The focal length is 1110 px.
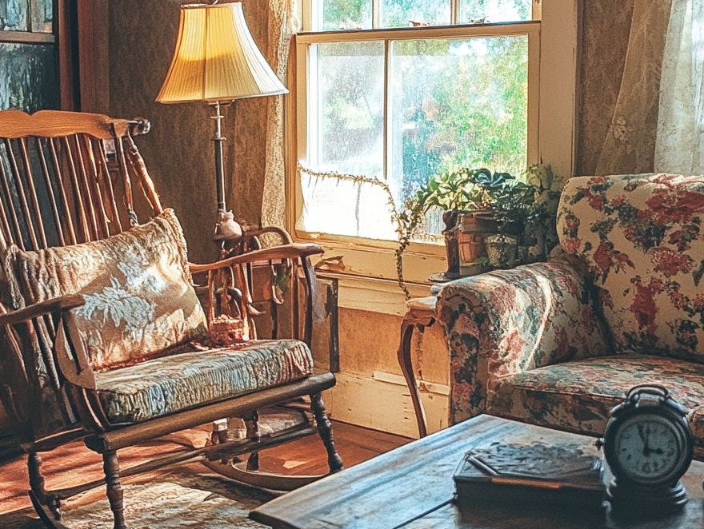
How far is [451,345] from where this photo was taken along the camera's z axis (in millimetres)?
3081

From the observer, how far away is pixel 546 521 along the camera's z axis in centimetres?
193

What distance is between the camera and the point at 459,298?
9.95 ft

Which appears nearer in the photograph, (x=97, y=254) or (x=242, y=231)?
(x=97, y=254)

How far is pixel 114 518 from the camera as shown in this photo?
2.99m

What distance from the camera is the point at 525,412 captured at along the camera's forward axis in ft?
9.53

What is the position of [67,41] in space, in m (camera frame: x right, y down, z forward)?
(-1.09, -0.85, 4.20)

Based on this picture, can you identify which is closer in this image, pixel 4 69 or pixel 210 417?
pixel 210 417

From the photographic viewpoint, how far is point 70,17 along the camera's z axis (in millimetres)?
4198

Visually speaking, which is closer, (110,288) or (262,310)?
(110,288)

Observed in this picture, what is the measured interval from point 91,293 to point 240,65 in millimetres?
947

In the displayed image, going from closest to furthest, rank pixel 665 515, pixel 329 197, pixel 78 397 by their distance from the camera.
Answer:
pixel 665 515 < pixel 78 397 < pixel 329 197

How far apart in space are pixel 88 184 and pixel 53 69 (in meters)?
0.86

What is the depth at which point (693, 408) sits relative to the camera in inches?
105

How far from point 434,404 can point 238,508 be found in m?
0.97

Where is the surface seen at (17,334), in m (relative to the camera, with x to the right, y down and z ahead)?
(-0.92, 0.19, 3.02)

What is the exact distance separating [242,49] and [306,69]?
2.25 ft

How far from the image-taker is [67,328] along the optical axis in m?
2.78

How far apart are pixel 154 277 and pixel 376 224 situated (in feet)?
3.60

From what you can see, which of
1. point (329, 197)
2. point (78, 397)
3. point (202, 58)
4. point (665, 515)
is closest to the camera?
point (665, 515)

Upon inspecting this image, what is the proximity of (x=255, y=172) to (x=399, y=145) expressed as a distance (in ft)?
2.27

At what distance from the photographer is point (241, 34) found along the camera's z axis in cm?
365

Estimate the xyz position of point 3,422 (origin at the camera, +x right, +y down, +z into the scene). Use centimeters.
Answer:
(-124, 56, 394)
